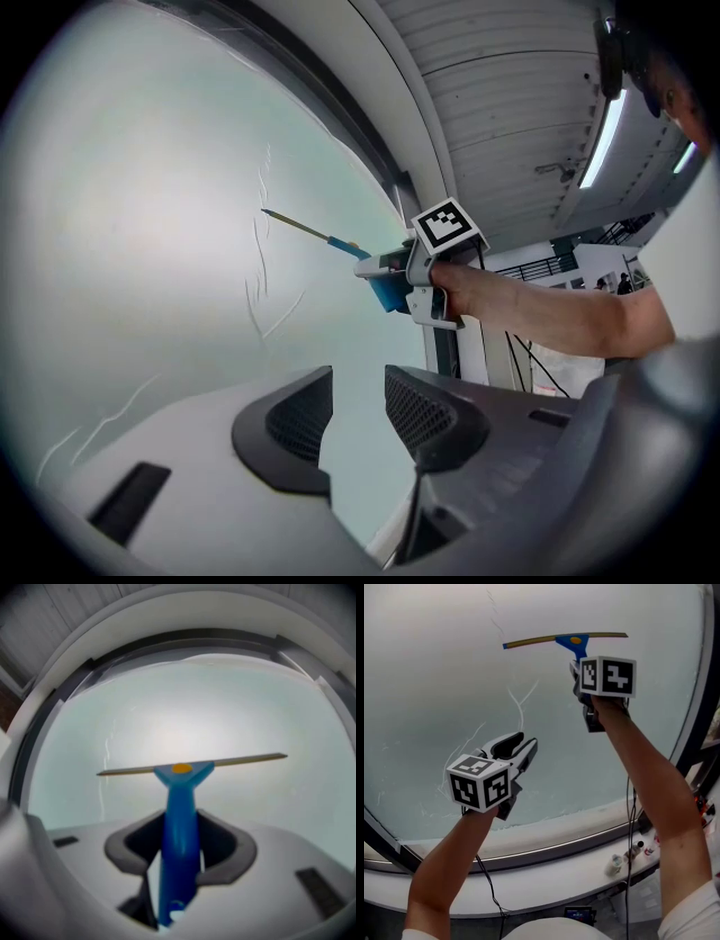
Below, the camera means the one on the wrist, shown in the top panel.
Depth reading at the squeegee at 328,237? Roughly is fine.
Answer: 324 mm
quick check: pixel 269,308 or pixel 324,407 closer to cam?
Answer: Pixel 324,407
How far into the scene is pixel 460,167, counting from the camera? Roughly is fine.
Answer: 1328 mm
